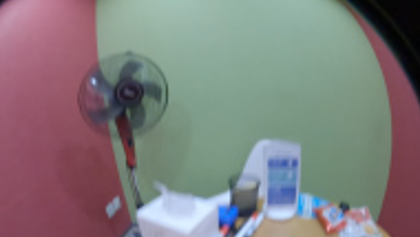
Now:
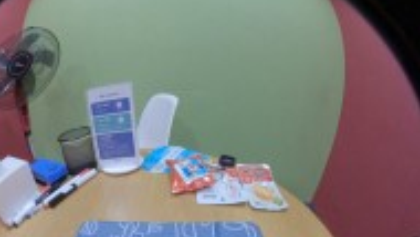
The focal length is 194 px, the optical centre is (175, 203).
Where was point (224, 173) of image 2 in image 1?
[348, 216]
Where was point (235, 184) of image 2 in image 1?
[355, 224]
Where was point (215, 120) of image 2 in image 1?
[305, 163]
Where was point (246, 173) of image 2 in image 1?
[358, 215]
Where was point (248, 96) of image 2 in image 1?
[329, 139]
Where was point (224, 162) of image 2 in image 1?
[343, 207]
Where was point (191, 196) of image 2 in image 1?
[336, 235]
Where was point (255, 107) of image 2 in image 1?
[334, 149]
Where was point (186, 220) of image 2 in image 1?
out of view
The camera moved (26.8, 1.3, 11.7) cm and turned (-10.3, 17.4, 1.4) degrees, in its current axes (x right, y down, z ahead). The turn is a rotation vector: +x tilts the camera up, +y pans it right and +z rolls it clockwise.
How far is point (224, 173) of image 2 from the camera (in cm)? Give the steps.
In image 1: (348, 216)
Lens distortion: too large to triangulate
Depth by eye ≈ 42.1 cm
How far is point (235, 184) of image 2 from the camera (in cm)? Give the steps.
In image 1: (355, 224)
Lens distortion: too large to triangulate
Depth by eye ≈ 39.2 cm
